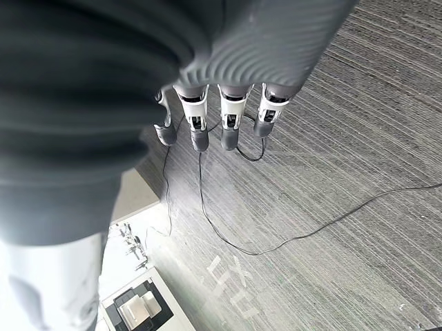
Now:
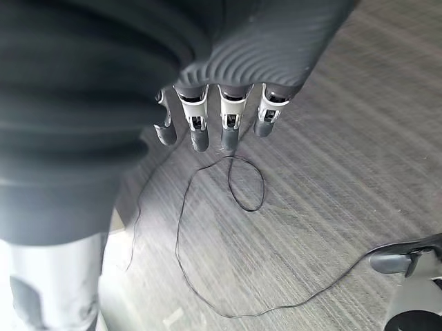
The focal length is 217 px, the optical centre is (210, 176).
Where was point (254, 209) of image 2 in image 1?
[258, 158]
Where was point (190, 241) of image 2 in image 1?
[213, 199]
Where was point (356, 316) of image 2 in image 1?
[356, 231]
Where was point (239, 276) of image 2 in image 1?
[257, 219]
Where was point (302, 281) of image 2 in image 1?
[307, 212]
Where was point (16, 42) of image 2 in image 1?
on the gripper
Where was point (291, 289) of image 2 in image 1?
[299, 221]
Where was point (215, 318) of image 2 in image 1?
[245, 258]
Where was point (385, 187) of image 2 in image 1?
[364, 109]
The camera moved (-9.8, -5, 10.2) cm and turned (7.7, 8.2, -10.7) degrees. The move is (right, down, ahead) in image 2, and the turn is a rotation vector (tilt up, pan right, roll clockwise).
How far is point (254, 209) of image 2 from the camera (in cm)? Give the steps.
In image 1: (258, 158)
Lens distortion: small
Corrected for the turn = (258, 158) rotated by (-7.7, -8.2, 10.7) degrees = (226, 193)
Parallax in x = 226 - 254 = -28 px
Pixels from centre = 226 - 210 = 16 px
Depth = (focal length * move right - pixels from centre * move ahead) / parallax = (217 * (-9.8) - 16 * 10.2) / (-28) = (-2126.6 - 163.2) / (-28) = -2289.8 / (-28) = 81.8 cm
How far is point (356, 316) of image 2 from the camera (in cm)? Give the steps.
In image 1: (356, 231)
Lens distortion: small
Corrected for the turn = (356, 231) rotated by (-7.7, -8.2, 10.7) degrees = (306, 281)
Parallax in x = 306 - 356 = -50 px
Pixels from centre = 306 - 210 = 96 px
Depth = (focal length * move right - pixels from centre * move ahead) / parallax = (217 * (-9.8) - 96 * 10.2) / (-50) = (-2126.6 - 979.2) / (-50) = -3105.8 / (-50) = 62.1 cm
